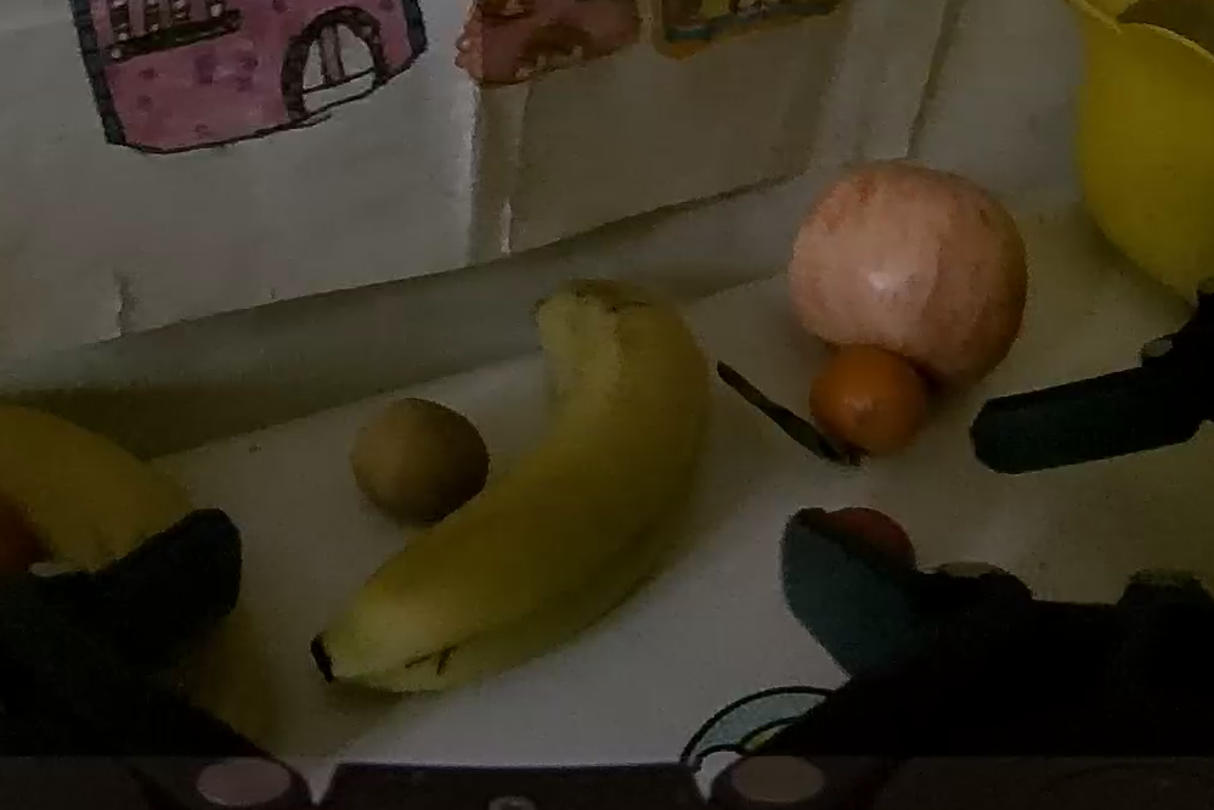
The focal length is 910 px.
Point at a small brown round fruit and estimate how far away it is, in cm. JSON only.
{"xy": [417, 459], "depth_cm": 19.2}
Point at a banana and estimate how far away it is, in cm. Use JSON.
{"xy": [565, 535], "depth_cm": 16.8}
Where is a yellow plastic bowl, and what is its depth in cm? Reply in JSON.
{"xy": [1207, 184], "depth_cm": 23.5}
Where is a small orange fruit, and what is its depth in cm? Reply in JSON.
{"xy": [869, 398], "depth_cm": 21.1}
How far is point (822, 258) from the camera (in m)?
0.228
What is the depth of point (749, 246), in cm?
28.9
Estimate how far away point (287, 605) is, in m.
0.181
